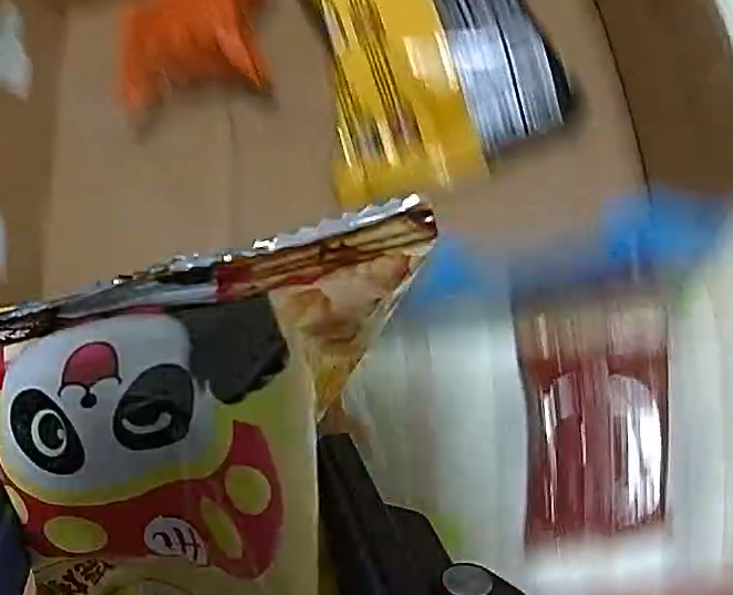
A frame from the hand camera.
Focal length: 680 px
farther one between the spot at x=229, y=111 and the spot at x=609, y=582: The spot at x=229, y=111.
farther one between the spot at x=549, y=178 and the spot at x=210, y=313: The spot at x=549, y=178.
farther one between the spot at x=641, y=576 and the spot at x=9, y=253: The spot at x=9, y=253.
